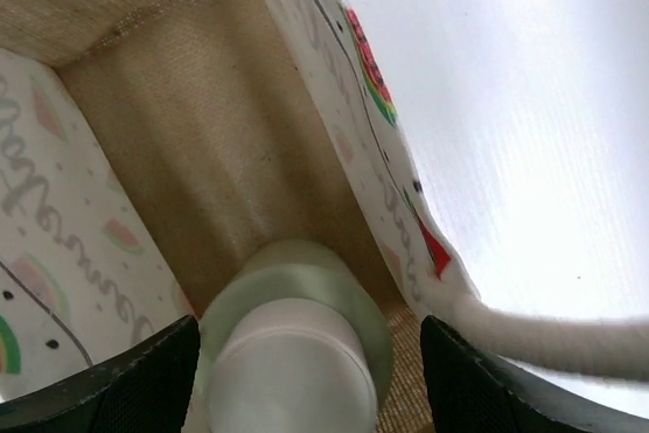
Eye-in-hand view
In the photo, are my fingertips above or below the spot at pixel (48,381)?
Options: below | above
above
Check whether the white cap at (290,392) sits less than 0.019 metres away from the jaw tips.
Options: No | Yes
No
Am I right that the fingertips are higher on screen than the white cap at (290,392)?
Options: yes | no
yes
